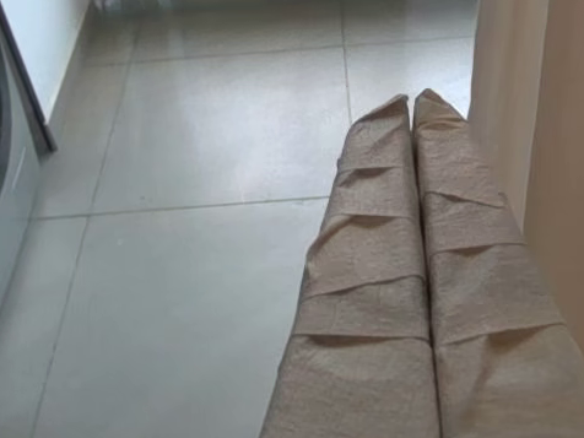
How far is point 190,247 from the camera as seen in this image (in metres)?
1.514

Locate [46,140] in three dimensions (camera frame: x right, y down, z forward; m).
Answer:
(-0.519, -0.167, 1.709)

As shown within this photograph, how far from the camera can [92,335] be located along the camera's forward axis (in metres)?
1.423

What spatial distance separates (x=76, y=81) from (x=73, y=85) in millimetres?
17

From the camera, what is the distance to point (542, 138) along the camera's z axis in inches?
16.28

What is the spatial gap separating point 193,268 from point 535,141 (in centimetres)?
112.1

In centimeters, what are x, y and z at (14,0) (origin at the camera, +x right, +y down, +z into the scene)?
(-55.4, -43.6, 159.3)

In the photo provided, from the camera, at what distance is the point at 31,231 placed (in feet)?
5.227

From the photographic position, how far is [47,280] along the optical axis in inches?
59.53

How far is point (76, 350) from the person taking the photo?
4.614ft

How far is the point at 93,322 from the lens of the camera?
143.7 cm

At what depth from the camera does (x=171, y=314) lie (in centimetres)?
142.8

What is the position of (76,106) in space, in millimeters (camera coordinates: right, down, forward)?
(-484, -255, 1812)

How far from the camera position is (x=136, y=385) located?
1.349 m
